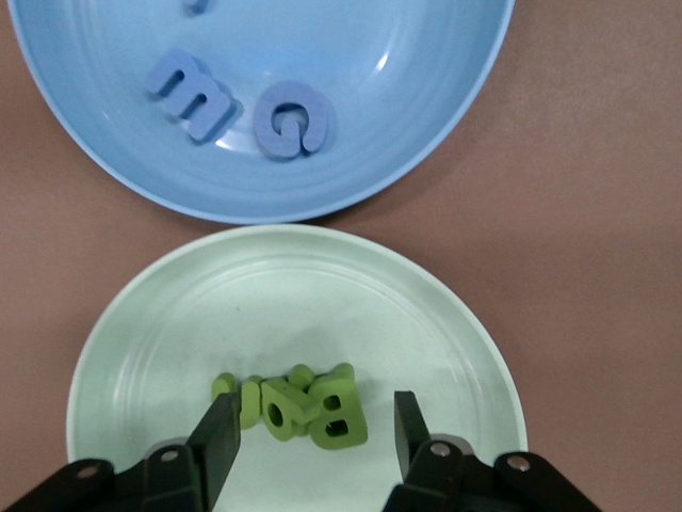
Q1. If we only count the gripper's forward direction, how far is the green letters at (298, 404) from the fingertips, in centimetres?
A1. 1.1 centimetres

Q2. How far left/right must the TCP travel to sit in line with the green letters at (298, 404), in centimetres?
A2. left 0.8 centimetres

